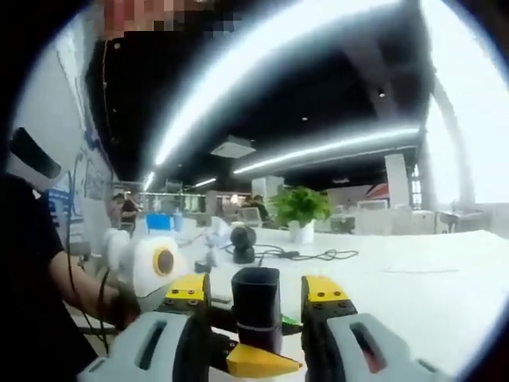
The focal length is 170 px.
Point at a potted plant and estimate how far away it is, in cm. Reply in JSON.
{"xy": [301, 206], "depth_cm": 84.7}
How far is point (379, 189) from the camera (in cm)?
404.6
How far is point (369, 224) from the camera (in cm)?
121.1
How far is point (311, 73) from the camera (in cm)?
171.7
